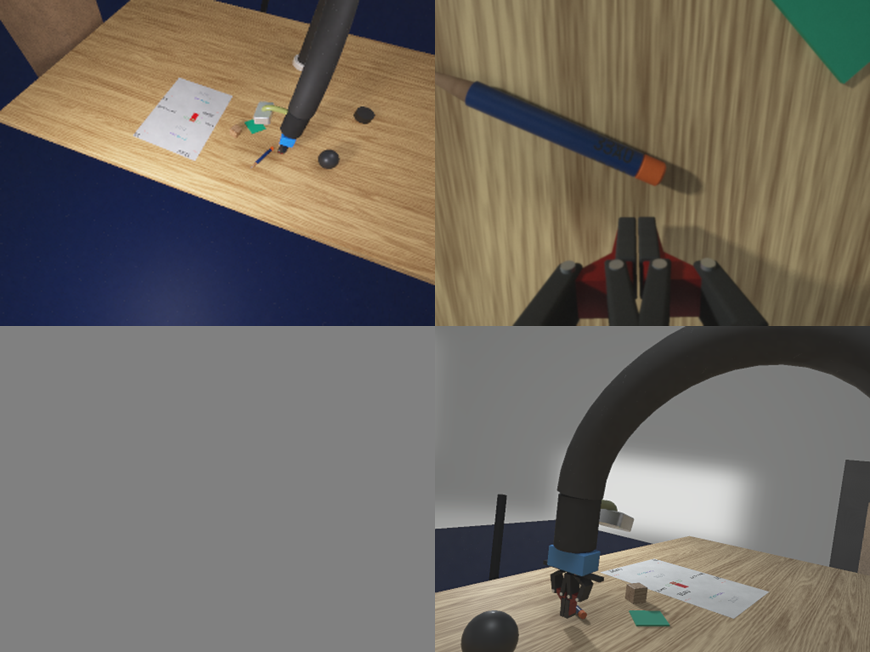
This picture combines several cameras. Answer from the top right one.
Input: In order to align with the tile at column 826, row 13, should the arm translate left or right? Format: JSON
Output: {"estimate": "right"}
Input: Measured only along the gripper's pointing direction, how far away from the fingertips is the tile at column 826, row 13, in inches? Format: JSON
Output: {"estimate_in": 0.4}
